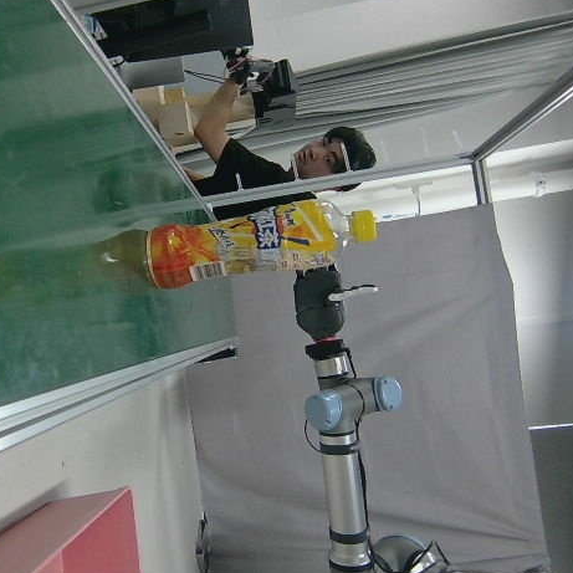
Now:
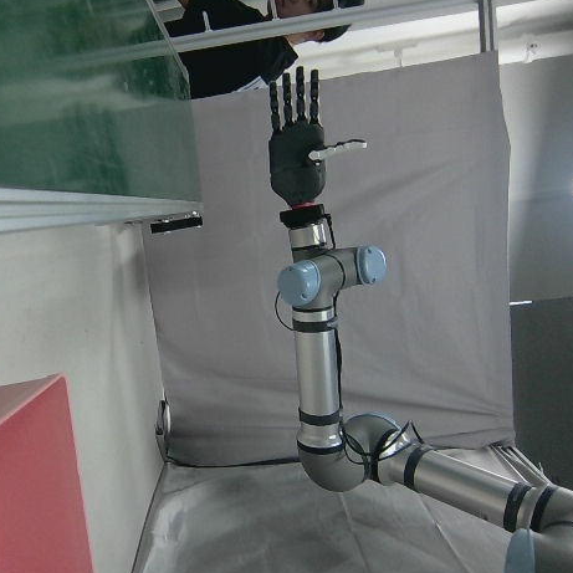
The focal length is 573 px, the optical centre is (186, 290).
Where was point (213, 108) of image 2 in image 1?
hidden
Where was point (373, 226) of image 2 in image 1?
[393, 355]
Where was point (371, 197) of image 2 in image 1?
[389, 329]
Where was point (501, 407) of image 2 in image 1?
[531, 530]
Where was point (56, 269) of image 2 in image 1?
[116, 397]
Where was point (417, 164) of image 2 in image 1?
[429, 300]
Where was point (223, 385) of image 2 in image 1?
[259, 505]
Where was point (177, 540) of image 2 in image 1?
out of view
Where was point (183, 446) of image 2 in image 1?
[221, 566]
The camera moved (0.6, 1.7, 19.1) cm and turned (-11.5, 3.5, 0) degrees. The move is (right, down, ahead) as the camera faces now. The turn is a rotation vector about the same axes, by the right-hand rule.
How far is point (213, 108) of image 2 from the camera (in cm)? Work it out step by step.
Same point in image 1: hidden, so can't triangulate
Estimated depth: about 148.3 cm
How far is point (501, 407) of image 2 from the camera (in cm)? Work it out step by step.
Same point in image 1: (531, 530)
Lens distortion: small
Without the rotation = (531, 530) rotated by (11.5, -3.5, 0) degrees = (467, 398)
Shift in x = 467 - 501 = -34 px
Pixels from centre = 467 - 186 = 281 px
Depth = (focal length * move right - pixels from centre * move ahead) / shift = (573 * 0.6 - 281 * 19.1) / (-34) = (343.8 - 5367.1) / (-34) = -5023.3 / (-34) = 147.7 cm
